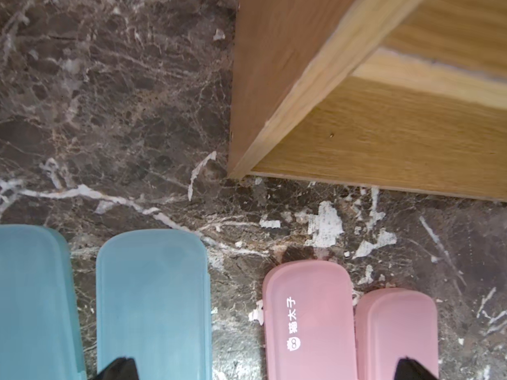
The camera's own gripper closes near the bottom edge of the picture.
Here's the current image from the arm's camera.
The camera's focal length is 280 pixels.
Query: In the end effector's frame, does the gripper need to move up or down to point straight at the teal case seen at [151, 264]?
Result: down
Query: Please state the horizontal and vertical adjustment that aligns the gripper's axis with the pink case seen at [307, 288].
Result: right by 3.4 centimetres, down by 5.9 centimetres
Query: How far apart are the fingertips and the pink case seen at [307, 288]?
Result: around 12.9 centimetres
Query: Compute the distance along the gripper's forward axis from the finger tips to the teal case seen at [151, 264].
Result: around 9.6 centimetres
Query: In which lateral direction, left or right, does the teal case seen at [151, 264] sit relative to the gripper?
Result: left
